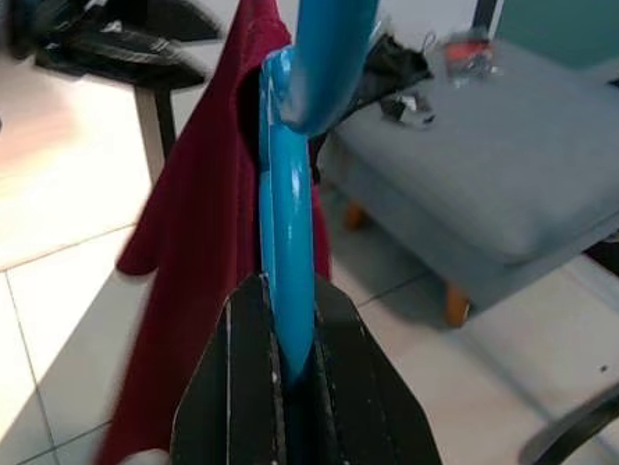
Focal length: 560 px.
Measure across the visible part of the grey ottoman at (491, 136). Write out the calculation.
Physical size: about 48.6 cm
Opposite edges: (431, 57), (580, 252)
Size in pixels = sqrt((580 - 431)^2 + (252 - 57)^2) = 245 px
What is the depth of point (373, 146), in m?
1.01
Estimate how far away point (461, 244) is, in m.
0.94
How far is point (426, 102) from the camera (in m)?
1.05
